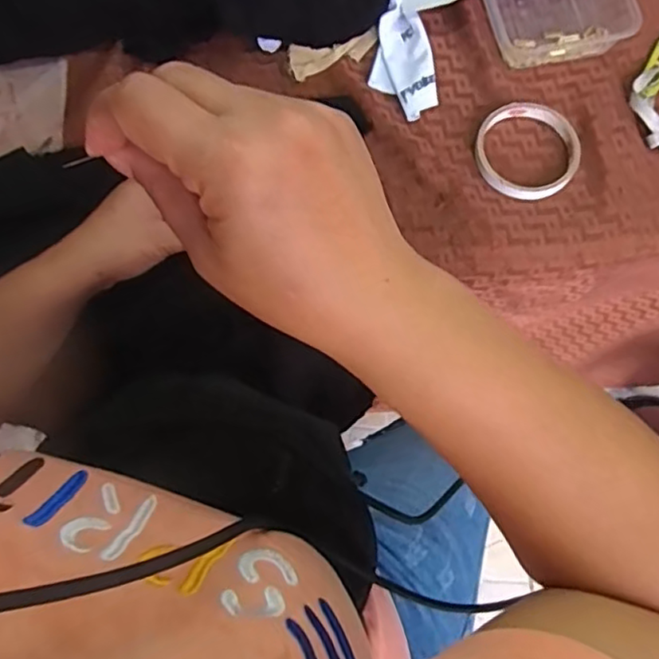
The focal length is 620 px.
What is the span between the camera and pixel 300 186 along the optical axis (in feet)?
0.631

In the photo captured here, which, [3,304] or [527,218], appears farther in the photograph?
[527,218]

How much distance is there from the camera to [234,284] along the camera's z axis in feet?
0.687

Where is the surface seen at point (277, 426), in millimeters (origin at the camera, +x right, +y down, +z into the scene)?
(-32, 60, 382)

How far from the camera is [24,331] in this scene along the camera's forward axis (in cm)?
41.8

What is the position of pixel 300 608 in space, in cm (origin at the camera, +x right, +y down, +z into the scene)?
(-1.2, 11.2, 24.7)

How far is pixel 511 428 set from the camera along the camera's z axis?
22.0 centimetres

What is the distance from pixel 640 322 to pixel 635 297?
0.053 metres

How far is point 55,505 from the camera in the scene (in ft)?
0.924

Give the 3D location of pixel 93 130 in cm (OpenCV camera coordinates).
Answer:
(-8.0, -6.8, 20.9)

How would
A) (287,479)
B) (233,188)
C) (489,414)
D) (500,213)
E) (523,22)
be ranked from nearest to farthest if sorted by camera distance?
(233,188) < (489,414) < (287,479) < (500,213) < (523,22)

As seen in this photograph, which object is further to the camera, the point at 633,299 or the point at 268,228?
the point at 633,299

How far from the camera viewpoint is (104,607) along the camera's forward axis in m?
0.243

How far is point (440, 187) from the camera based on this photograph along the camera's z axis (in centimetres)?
50.6

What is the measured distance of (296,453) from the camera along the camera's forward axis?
0.383 meters

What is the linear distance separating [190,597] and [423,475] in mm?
373

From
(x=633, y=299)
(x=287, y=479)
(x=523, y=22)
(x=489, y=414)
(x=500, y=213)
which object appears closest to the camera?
(x=489, y=414)

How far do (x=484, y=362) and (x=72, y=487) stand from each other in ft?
0.670

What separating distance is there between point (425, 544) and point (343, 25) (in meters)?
0.456

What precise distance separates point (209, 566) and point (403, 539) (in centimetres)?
30.0

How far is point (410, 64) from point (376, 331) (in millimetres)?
405

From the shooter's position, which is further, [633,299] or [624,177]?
[633,299]

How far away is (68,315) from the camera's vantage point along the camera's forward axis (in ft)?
1.412
